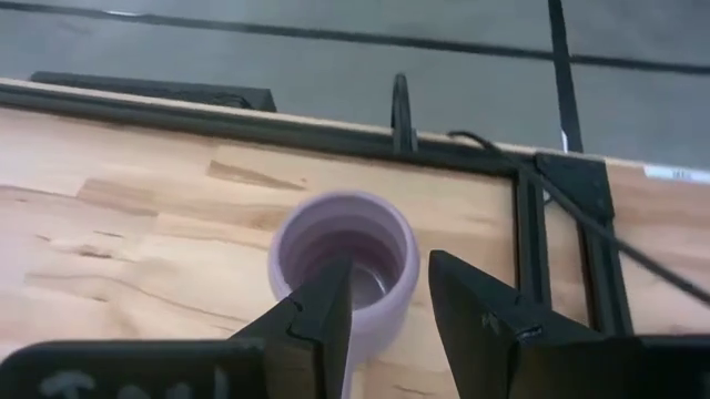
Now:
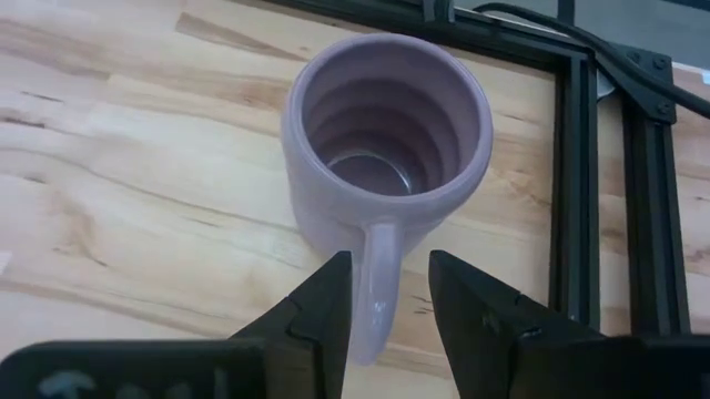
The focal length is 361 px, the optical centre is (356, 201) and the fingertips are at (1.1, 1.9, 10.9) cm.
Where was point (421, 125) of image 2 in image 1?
[382, 244]
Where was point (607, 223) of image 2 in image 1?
[568, 307]
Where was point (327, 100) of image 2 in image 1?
[305, 234]
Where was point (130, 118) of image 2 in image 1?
[170, 245]
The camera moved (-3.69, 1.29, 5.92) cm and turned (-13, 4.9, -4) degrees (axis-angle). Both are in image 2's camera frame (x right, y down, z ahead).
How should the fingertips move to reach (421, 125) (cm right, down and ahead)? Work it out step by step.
Same point in image 1: (382, 244)
Lens distortion: small
Without the rotation = (382, 244) rotated by (13, -4.9, 4) degrees = (351, 162)
Parallax in x = 351 − 421 = -70 px
Pixels from centre = 351 − 356 = -5 px
Depth = (focal length × move right − pixels from centre × move ahead) ÷ parallax = (361 × (-3.69) − (-5) × 5.92) ÷ (-70) = (-1332.09 − (-29.6)) ÷ (-70) = -1302.49 ÷ (-70) = 18.6 cm
Right of the camera = (x − centre x) × depth ÷ focal length = (421 − 356) × 18.6 ÷ 361 = 3.3 cm
Down from the camera = (y − centre y) × depth ÷ focal length = (125 − 201) × 18.6 ÷ 361 = -3.9 cm
From the fingertips = (right, down, depth) − fingertips = (3.3, -3.9, 18.6) − (1.1, 1.9, 10.9) = (2.2, -5.8, 7.7) cm
Would the fingertips close on that exact spot? no
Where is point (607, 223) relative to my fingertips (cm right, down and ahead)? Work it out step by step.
Same point in image 1: (568, 307)
Lens distortion: small
Without the rotation = (568, 307) rotated by (13, -4.9, 4) degrees = (516, 232)
Parallax in x = 516 − 607 = -91 px
Pixels from centre = 516 − 356 = 160 px
Depth = (focal length × move right − pixels from centre × move ahead) ÷ parallax = (361 × (-3.69) − 160 × 5.92) ÷ (-91) = (-1332.09 − 947.2) ÷ (-91) = -2279.29 ÷ (-91) = 25.0 cm
Right of the camera ≈ 17.6 cm
Down from the camera ≈ 1.6 cm
From the fingertips = (right, down, depth) − fingertips = (17.6, 1.6, 25.0) − (1.1, 1.9, 10.9) = (16.5, -0.3, 14.1) cm
Would the fingertips close on that exact spot? no
